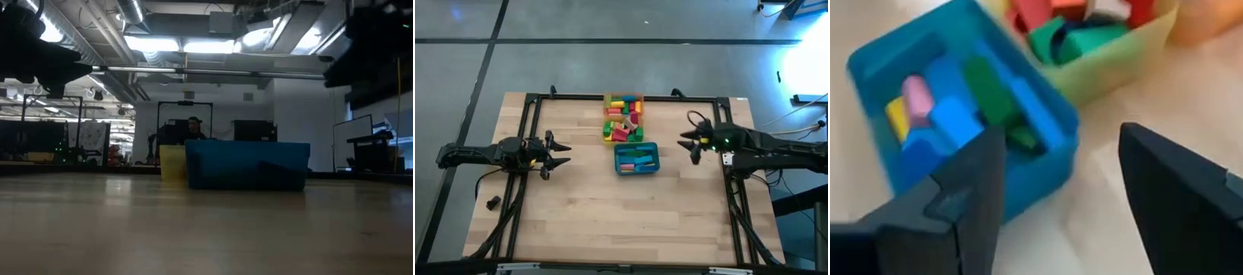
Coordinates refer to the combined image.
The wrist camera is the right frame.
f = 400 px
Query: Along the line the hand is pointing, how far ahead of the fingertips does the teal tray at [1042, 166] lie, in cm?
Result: 12.5 centimetres.
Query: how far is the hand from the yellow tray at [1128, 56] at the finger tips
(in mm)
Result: 224 millimetres.
